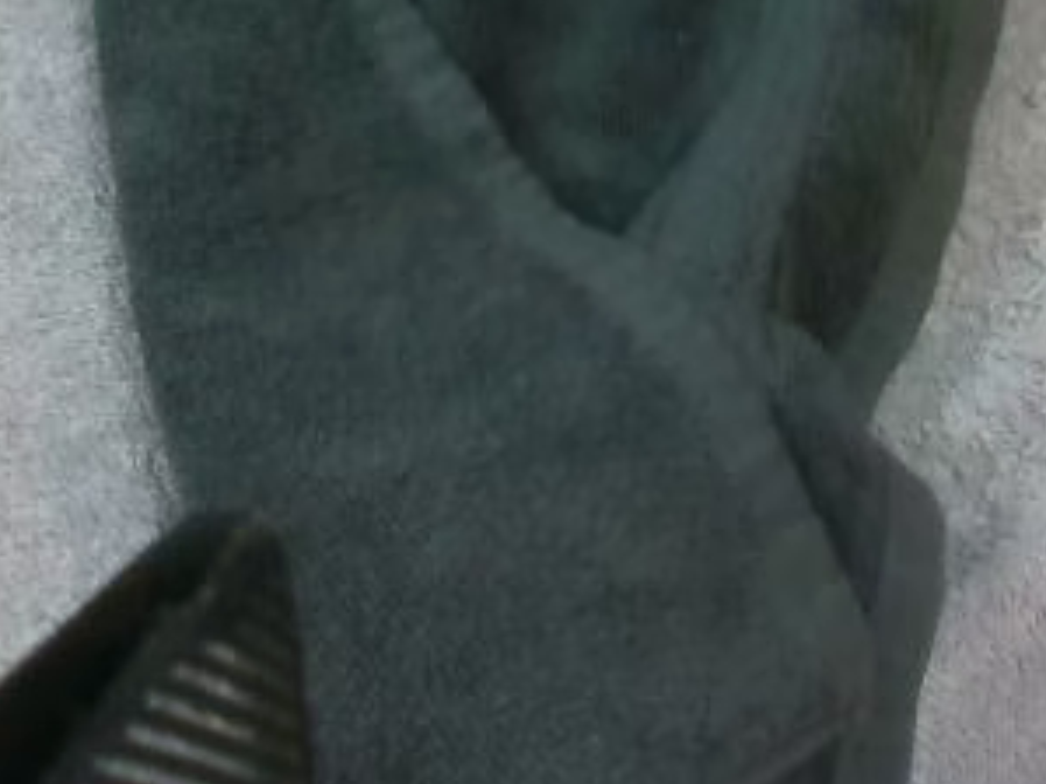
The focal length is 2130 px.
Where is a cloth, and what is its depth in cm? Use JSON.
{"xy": [536, 159], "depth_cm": 45.0}
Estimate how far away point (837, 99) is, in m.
0.472
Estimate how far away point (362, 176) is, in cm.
43.9
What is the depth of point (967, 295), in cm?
47.1
